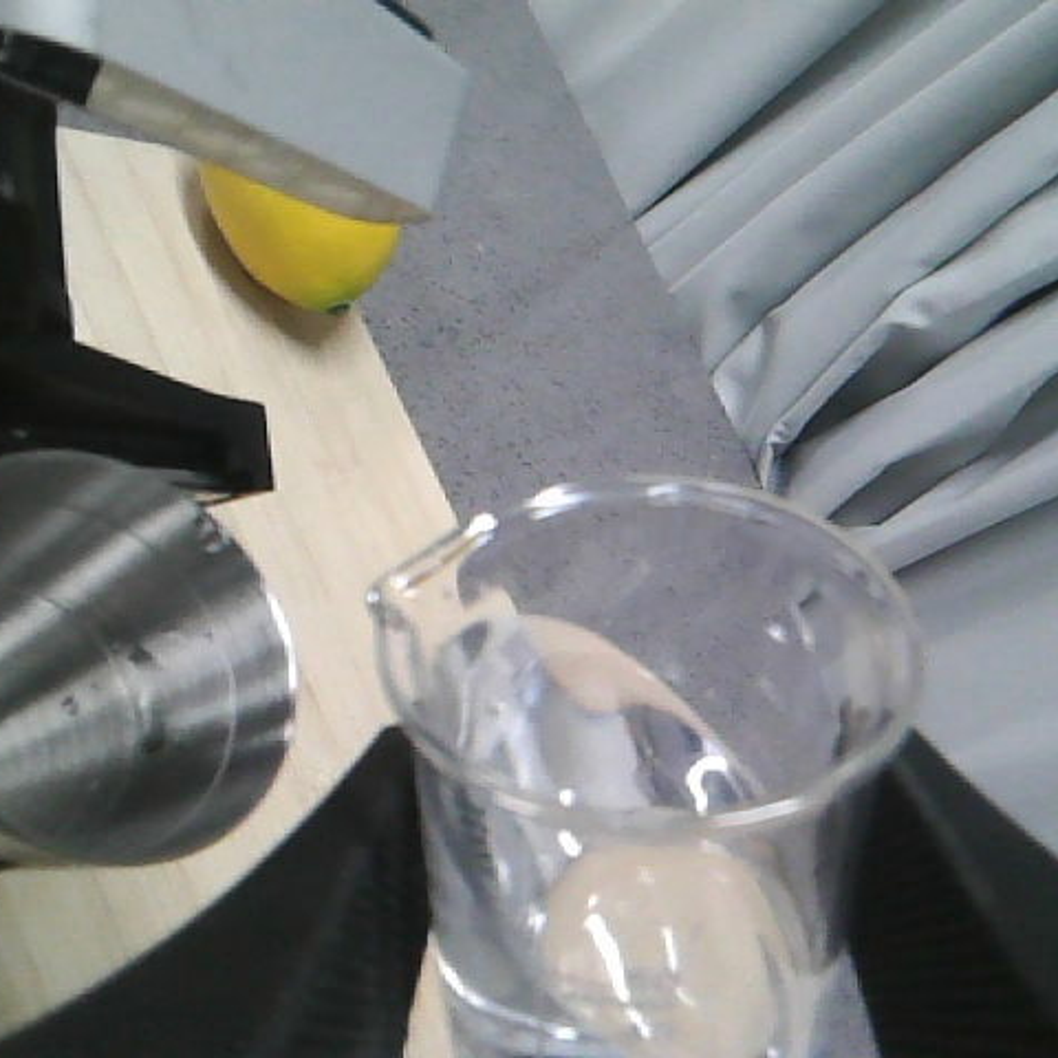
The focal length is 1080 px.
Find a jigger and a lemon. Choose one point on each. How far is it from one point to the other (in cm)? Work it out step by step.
Jigger: pixel (98, 662), depth ≈ 13.3 cm
Lemon: pixel (309, 241), depth ≈ 35.3 cm
Gap in the image plane ≈ 11.3 cm
Depth gap = 35.3 − 13.3 = 22.0 cm
Distance = √(gap in the image plane² + depth gap²) = √(11.3² + 22.0²) = 24.7 cm
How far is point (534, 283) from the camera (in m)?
0.590
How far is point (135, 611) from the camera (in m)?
0.134
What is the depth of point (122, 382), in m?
0.177
